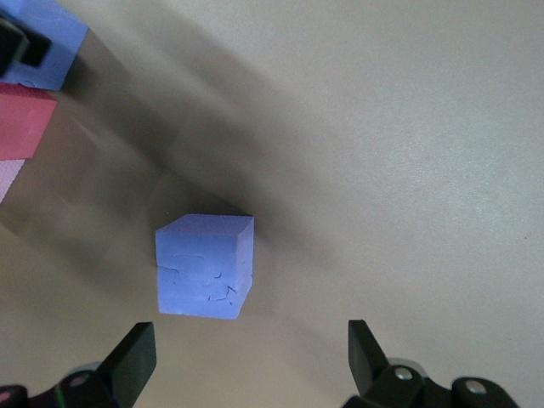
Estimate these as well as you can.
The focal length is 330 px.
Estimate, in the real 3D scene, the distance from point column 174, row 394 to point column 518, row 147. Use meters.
That's roughly 0.368 m.
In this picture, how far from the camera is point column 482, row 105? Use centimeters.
Estimated at 23.4 cm.
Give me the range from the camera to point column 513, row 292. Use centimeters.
I'd estimate 25.7 cm.
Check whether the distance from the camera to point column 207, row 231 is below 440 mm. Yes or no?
yes
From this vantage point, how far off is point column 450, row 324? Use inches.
The depth is 10.6 in.
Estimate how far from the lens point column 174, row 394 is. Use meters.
Close to 0.321 m.
